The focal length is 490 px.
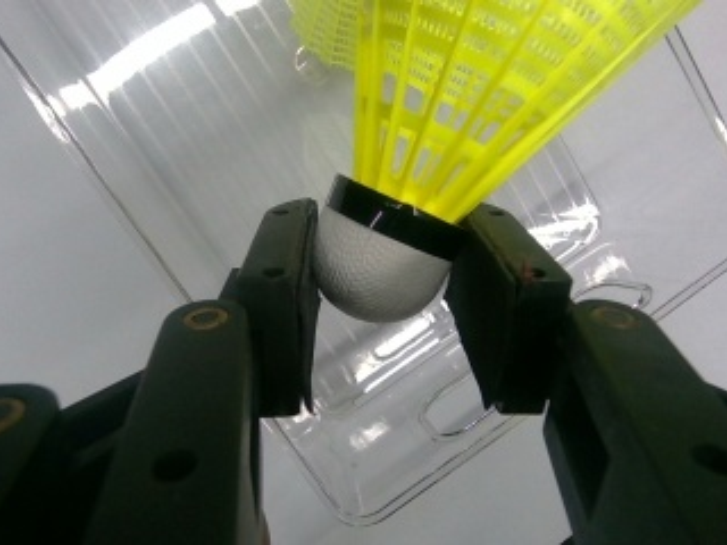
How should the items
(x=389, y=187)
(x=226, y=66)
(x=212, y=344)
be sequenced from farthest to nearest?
(x=226, y=66)
(x=389, y=187)
(x=212, y=344)

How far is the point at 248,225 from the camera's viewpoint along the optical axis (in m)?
0.198

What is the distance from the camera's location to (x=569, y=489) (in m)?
0.074

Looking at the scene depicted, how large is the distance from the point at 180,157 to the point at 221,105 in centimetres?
2.6

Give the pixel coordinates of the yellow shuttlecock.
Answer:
(412, 171)

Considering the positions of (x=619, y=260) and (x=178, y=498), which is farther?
(x=619, y=260)

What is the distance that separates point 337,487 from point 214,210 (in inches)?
5.09

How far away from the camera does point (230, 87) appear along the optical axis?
0.192 metres

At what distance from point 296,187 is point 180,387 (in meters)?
0.146

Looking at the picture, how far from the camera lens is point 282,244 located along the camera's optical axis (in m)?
0.092

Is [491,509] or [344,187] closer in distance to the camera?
[344,187]

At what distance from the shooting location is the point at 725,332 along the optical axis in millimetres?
240

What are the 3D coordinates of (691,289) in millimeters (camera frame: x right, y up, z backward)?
(156, -8, -235)

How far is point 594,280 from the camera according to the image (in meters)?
0.226

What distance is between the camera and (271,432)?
0.208 metres

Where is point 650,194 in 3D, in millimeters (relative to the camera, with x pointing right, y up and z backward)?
(132, 36, -227)

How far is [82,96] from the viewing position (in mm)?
183

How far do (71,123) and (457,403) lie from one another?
0.636 ft
